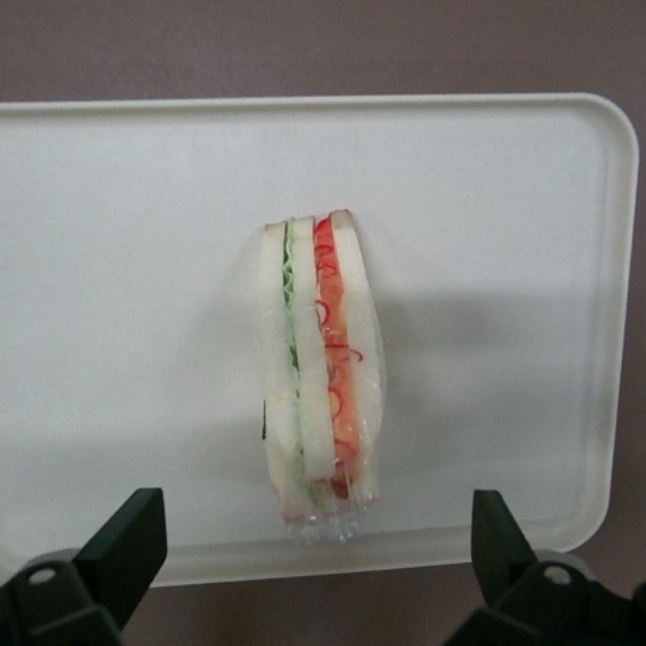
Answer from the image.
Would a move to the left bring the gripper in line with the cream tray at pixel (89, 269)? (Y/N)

Y.

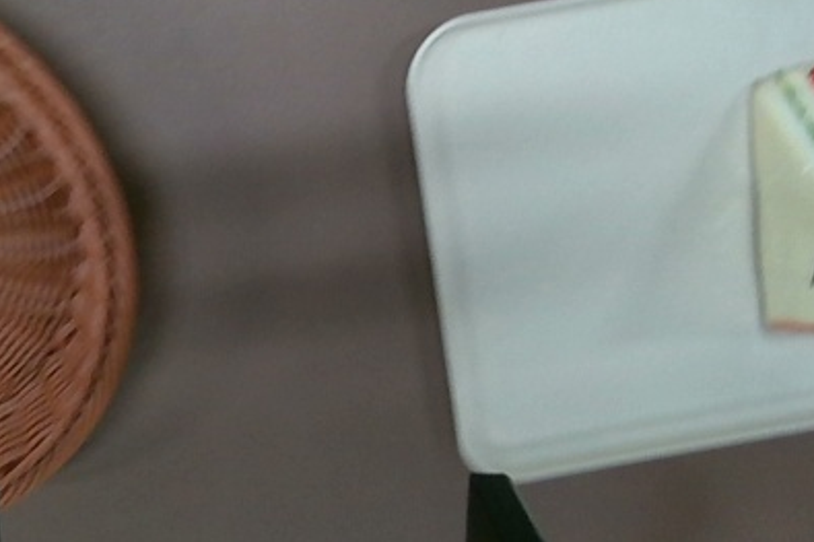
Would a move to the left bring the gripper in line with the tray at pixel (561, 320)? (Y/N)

N.

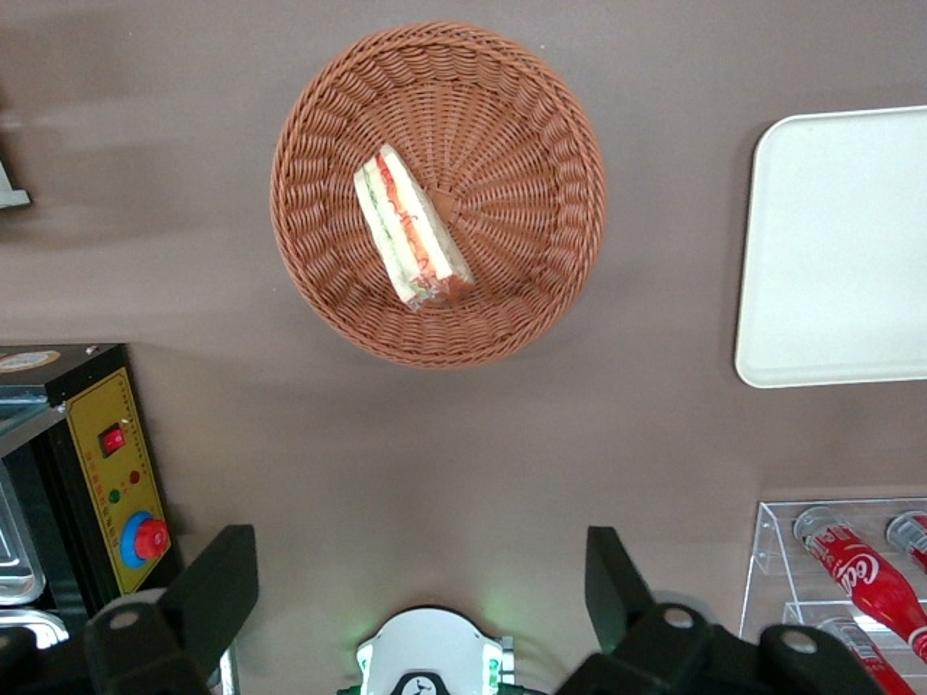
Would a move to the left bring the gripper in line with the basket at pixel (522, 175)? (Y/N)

N.

